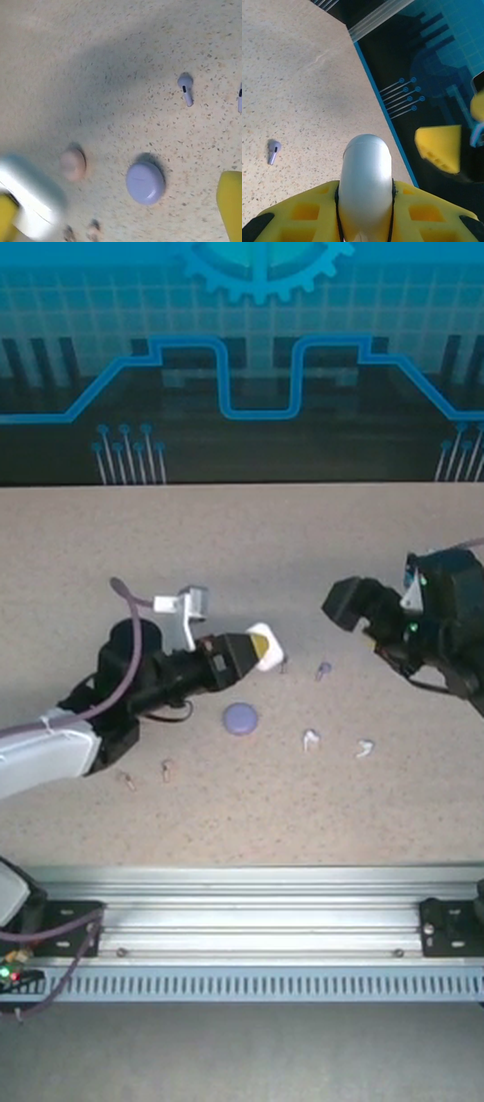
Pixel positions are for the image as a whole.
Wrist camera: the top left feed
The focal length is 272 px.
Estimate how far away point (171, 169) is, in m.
0.305
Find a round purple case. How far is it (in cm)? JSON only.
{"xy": [144, 182], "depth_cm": 30.7}
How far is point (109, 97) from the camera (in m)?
0.387
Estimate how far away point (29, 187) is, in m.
0.170
